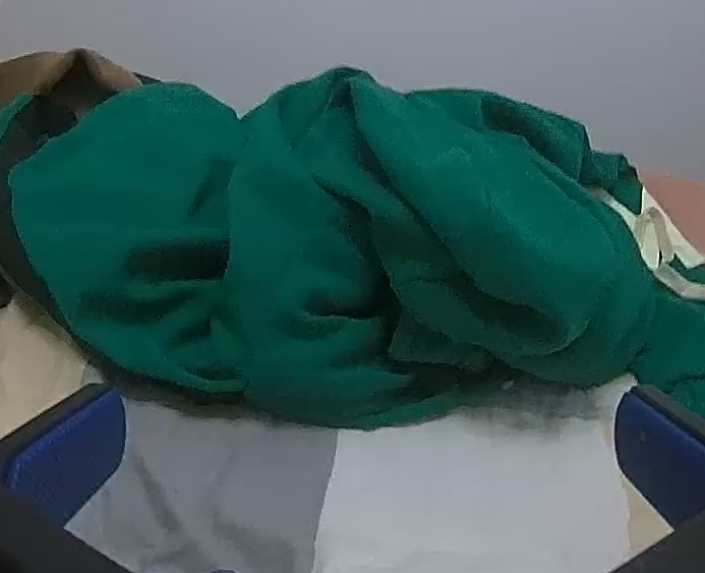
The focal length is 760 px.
Of the two, the spot at pixel (635,537) and the spot at pixel (408,323), the one nearest the camera is the spot at pixel (635,537).
The straight-line distance between the spot at pixel (408,323) and the spot at pixel (635,537) is 0.18 m.
The spot at pixel (683,470) sits 0.11 m from the camera.
From where the picture was taken, the spot at pixel (551,565) is about 0.37 m away.
